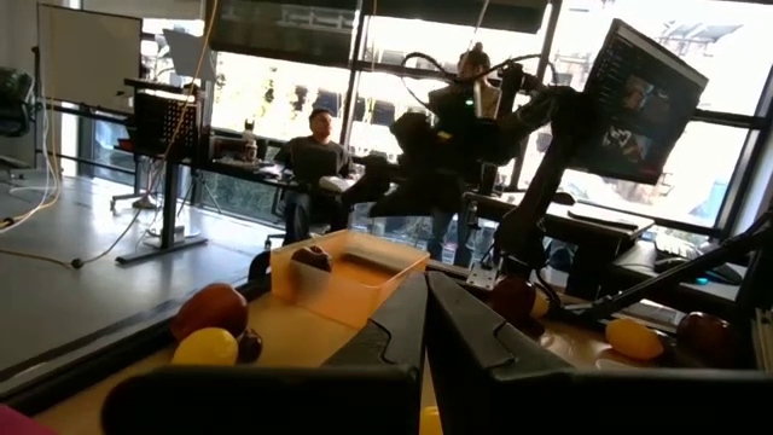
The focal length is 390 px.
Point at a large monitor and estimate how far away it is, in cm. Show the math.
Pixel: (645, 86)
Edges: (604, 175), (662, 48)
Size in pixels = √((662 - 604)² + (175 - 48)²) = 140 px
Actual size ≈ 34.6 cm
Depth = focal length · actual size / size in pixels = 390 · 34.6 / 140 = 96.4 cm
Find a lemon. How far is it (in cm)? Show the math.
Pixel: (208, 348)
Edges: (179, 346), (237, 346)
Size in pixels = 237 - 179 = 58 px
Actual size ≈ 5.2 cm
Depth = focal length · actual size / size in pixels = 390 · 5.2 / 58 = 35.0 cm
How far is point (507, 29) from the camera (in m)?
3.02
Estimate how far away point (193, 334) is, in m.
0.38
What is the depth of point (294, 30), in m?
3.37
